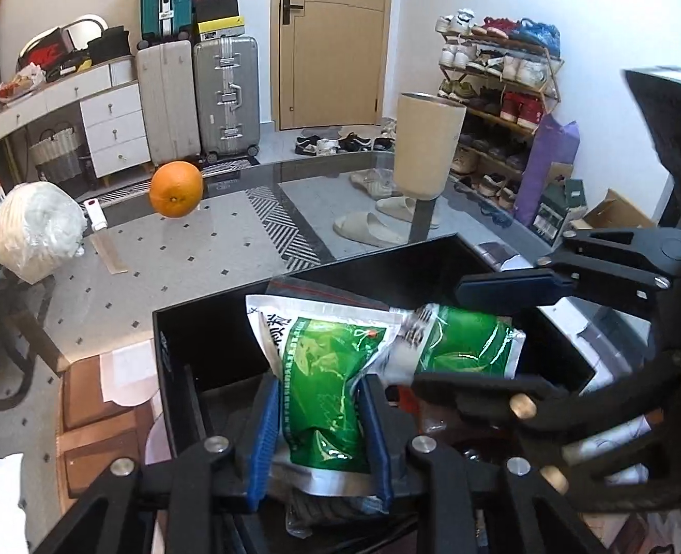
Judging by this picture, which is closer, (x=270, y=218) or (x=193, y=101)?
(x=270, y=218)

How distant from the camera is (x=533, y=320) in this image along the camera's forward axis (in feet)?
0.47

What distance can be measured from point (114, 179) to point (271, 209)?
1.71 meters

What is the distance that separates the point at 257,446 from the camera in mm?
74

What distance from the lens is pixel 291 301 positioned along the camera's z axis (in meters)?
0.14

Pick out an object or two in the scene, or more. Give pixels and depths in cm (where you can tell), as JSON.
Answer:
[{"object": "beige bin", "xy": [429, 152], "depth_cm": 34.8}, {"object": "black bin", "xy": [199, 341], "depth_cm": 13.9}, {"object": "small white stick", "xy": [95, 214], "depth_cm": 31.9}, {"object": "glass table", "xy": [230, 237]}]

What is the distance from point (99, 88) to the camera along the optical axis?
1059mm

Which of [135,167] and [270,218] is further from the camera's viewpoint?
[135,167]

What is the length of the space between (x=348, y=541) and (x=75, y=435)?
0.18 metres

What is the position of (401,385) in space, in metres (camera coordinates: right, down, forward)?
(0.026, 0.045, 0.127)

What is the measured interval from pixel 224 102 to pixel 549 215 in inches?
66.32

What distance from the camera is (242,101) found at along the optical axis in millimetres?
1494

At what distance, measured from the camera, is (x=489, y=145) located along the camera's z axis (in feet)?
4.64

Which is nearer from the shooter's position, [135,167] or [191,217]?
[191,217]

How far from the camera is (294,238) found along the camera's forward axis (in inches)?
12.05

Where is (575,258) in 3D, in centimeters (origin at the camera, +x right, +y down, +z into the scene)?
(11.8, -1.2, 12.7)

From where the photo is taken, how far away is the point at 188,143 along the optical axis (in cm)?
151.1

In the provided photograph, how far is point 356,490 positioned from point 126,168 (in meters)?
1.92
